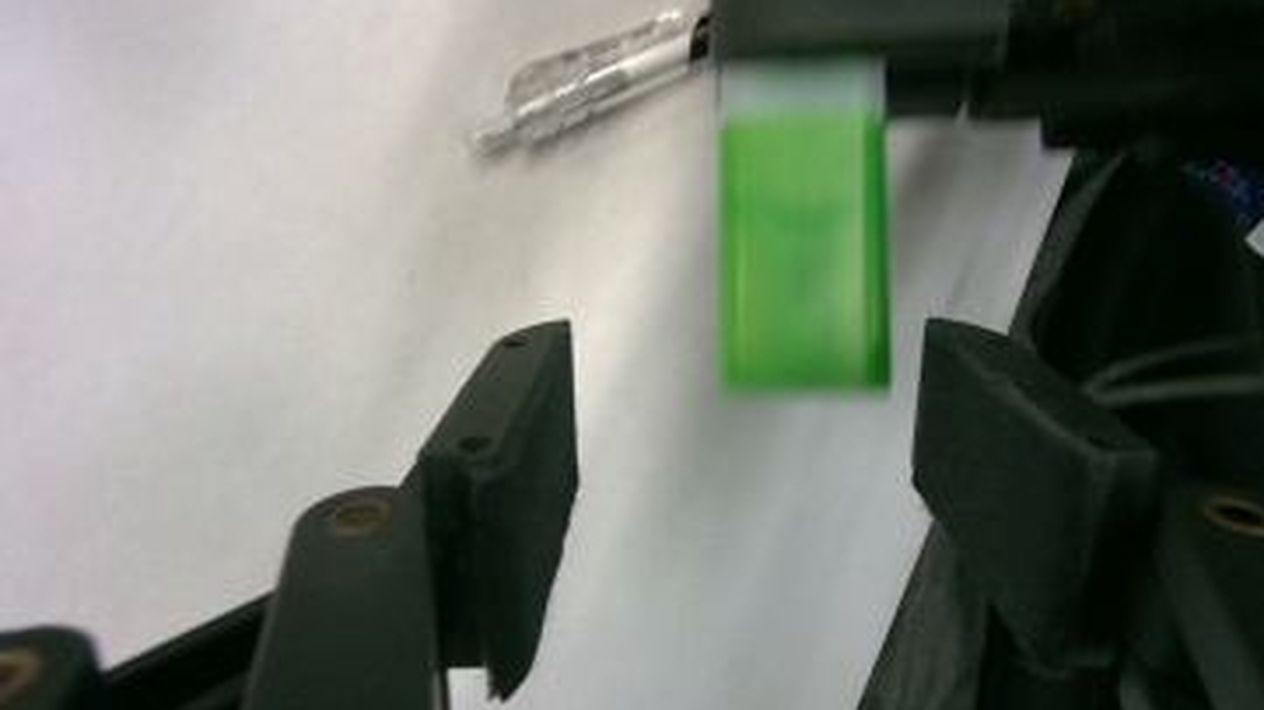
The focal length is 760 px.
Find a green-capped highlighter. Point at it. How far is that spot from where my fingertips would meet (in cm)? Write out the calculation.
Where the fingertips would meet: at (750, 376), depth ≈ 11.4 cm
Green-capped highlighter: at (803, 106), depth ≈ 11.8 cm
Forward = object depth - fingertip depth = 11.8 - 11.4 = 0.4 cm
Right of the fingertips ≈ 0.9 cm
Down from the fingertips ≈ -4.1 cm
Distance = sqrt(forward^2 + right^2 + down^2) = sqrt(0.4^2 + 0.9^2 + (-4.1)^2) = 4.2 cm
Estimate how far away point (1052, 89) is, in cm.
12.3
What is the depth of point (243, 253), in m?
0.162
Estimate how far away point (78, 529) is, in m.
0.153
